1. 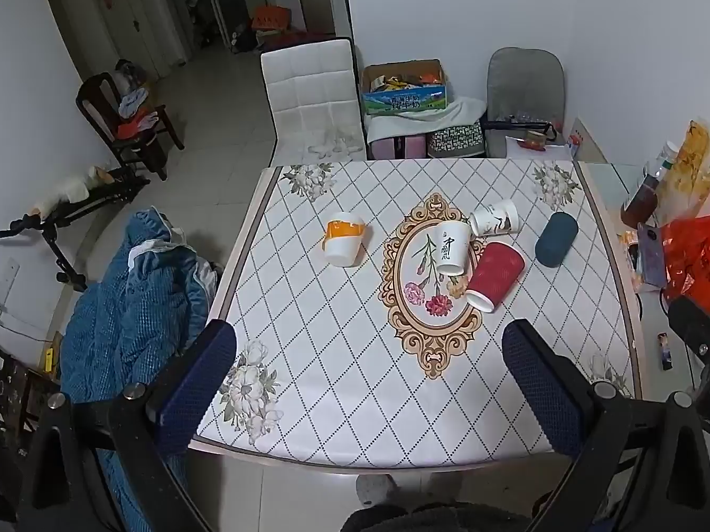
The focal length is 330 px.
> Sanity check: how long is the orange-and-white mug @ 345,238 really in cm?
11.0 centimeters
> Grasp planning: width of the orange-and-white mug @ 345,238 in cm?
7.6 centimeters
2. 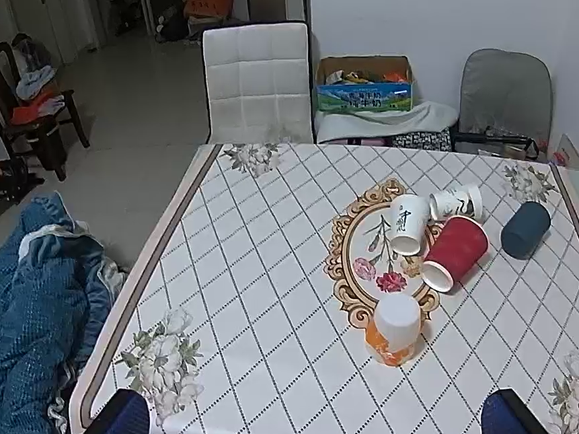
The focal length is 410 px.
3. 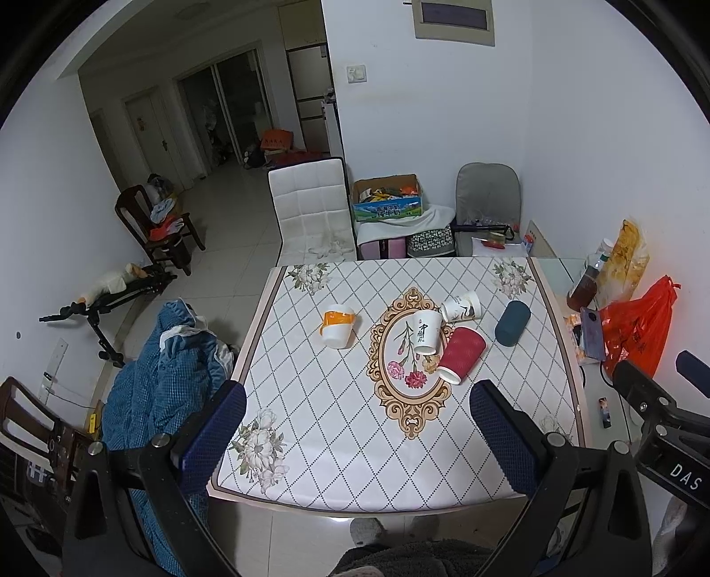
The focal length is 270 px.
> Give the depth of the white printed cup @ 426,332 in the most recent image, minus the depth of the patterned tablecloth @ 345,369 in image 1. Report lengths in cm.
8.1 centimeters
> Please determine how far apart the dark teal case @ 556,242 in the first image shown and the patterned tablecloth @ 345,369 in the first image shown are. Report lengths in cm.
48.0 centimeters
